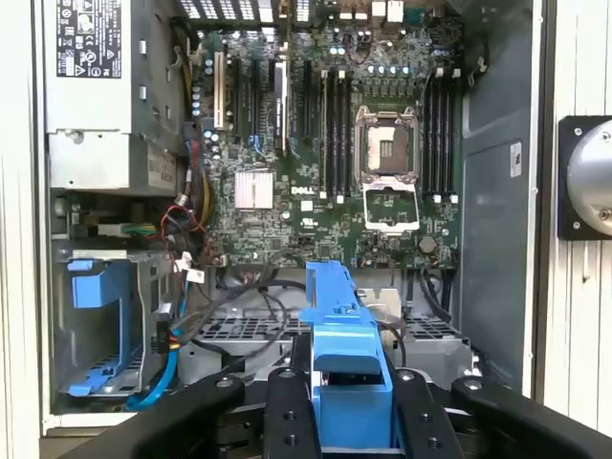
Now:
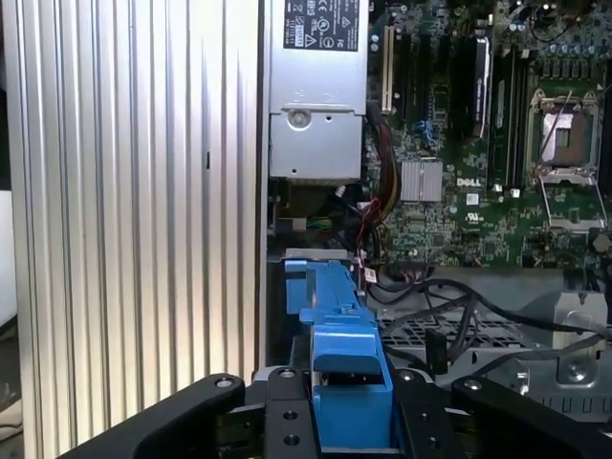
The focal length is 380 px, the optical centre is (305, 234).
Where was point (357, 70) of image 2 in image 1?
[121, 94]
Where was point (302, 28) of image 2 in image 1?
[72, 59]
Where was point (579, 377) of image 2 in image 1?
hidden
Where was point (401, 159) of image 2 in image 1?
[238, 170]
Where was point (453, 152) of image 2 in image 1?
[287, 163]
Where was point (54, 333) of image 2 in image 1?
out of view
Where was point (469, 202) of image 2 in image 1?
[303, 208]
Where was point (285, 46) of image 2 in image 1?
[58, 75]
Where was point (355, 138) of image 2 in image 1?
[123, 153]
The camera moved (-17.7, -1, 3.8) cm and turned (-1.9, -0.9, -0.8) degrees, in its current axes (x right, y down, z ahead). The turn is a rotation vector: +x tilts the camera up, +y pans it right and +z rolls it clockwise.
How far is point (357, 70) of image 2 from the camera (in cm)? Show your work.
Same point in image 1: (121, 94)
Lens distortion: small
Corrected for the turn = (121, 94) rotated by (1.9, 0.9, 0.8) degrees = (128, 78)
Shift in x = 128 − 357 = -229 px
Pixels from centre = 128 − 305 = -177 px
Depth = (focal length × move right − pixels from centre × move ahead) ÷ shift = (380 × (-17.7) − (-177) × 3.8) ÷ (-229) = (-6726 − (-672.6)) ÷ (-229) = -6053.4 ÷ (-229) = 26.4 cm
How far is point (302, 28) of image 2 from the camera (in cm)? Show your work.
Same point in image 1: (72, 59)
Lens distortion: small
Corrected for the turn = (72, 59) rotated by (1.9, 0.9, 0.8) degrees = (79, 42)
Shift in x = 79 − 302 = -223 px
Pixels from centre = 79 − 305 = -226 px
Depth = (focal length × move right − pixels from centre × move ahead) ÷ shift = (380 × (-17.7) − (-226) × 3.8) ÷ (-223) = (-6726 − (-858.8)) ÷ (-223) = -5867.2 ÷ (-223) = 26.3 cm
